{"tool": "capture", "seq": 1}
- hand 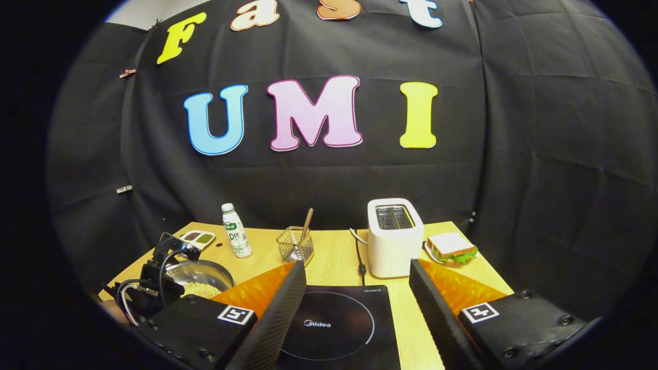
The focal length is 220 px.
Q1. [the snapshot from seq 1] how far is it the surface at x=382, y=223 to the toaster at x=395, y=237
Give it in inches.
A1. 2.6

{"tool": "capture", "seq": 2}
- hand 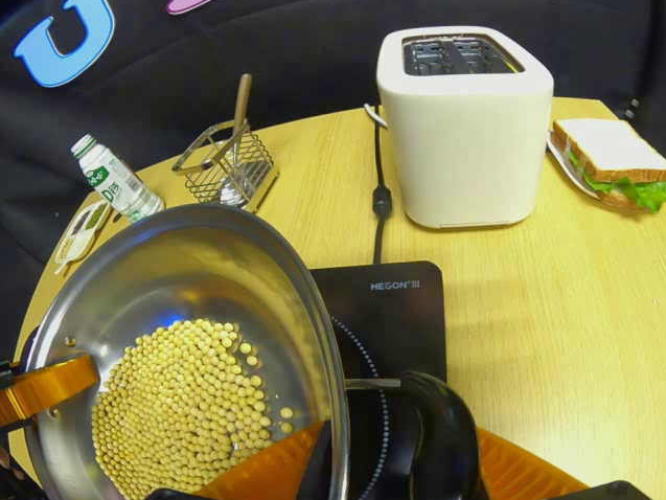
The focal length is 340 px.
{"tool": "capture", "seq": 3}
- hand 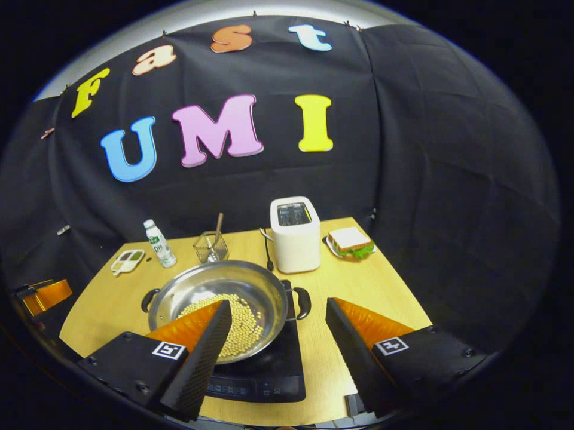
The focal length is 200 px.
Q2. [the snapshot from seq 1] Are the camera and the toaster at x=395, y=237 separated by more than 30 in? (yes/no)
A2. No

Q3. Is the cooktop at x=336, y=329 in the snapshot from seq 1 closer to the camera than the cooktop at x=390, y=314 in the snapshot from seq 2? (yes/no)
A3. No

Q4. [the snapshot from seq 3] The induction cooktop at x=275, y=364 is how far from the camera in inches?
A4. 9.3

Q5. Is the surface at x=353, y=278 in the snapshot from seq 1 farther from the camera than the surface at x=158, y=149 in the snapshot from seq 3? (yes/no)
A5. No

